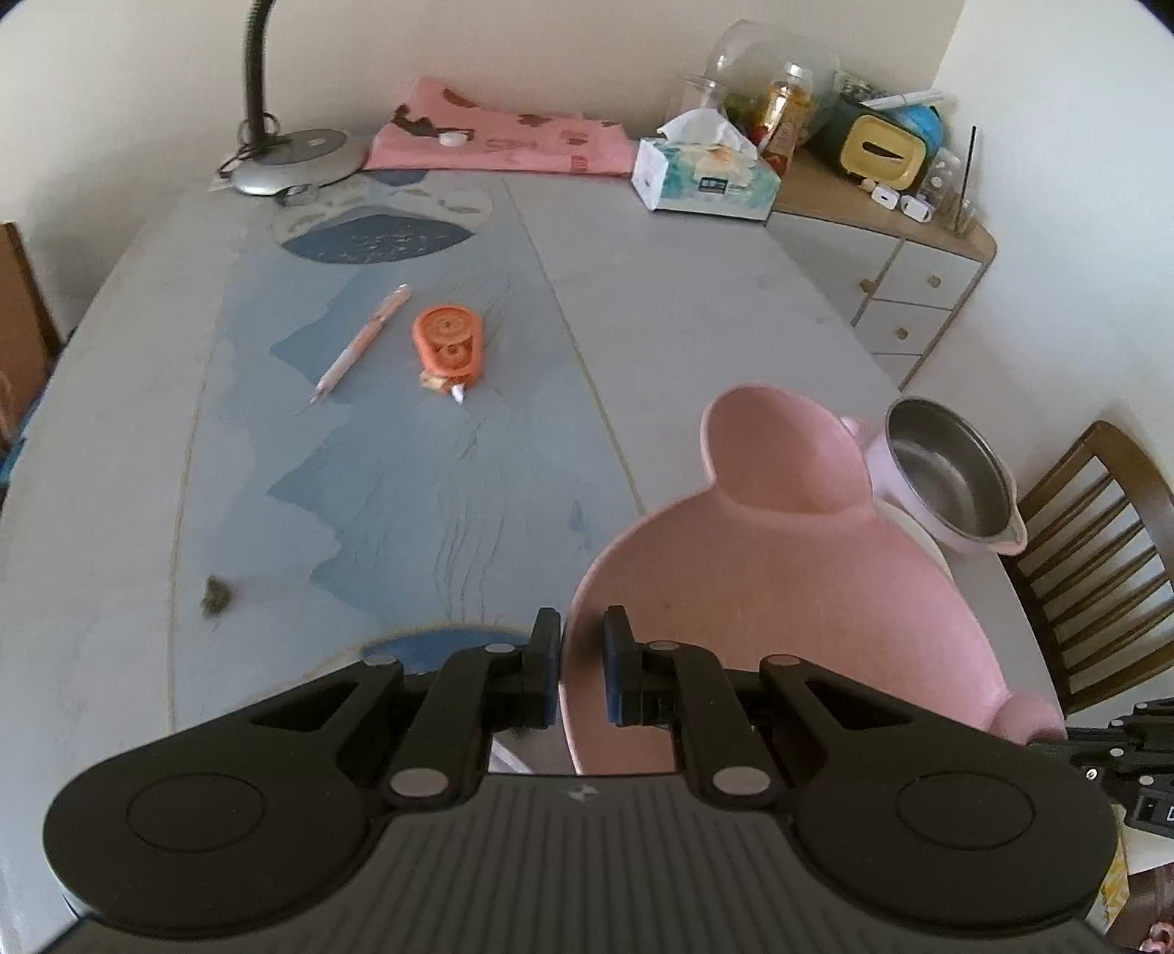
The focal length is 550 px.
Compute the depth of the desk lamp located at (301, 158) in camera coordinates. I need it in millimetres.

~508 mm

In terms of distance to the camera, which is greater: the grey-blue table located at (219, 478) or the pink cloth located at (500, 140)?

The pink cloth

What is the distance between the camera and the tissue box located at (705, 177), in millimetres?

~543 mm

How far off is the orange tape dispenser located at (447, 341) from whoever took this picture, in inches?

~14.6 in

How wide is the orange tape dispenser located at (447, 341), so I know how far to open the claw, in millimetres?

~47 mm

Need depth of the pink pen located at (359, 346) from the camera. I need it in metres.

~0.365 m

